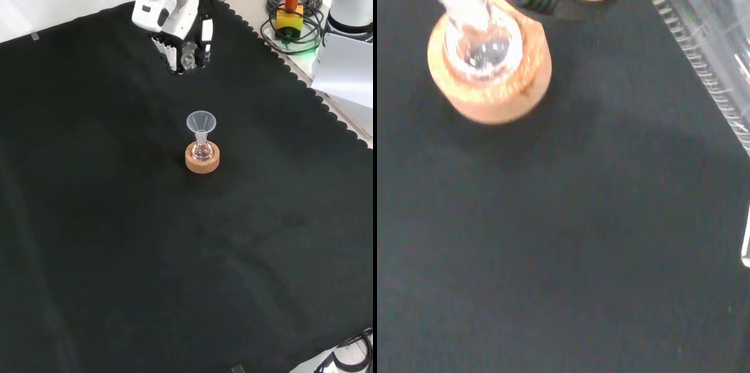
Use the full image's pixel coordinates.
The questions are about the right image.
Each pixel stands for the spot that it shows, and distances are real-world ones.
point column 392, row 68 distance from point column 653, row 209	21.9 centimetres
camera-to-point column 653, row 209 distance	30.5 centimetres
point column 703, row 336 depth	28.0 centimetres
point column 505, row 320 range from camera	29.6 centimetres
d(point column 505, row 320, point column 536, row 358)	3.0 centimetres
depth to point column 536, row 358	28.7 centimetres
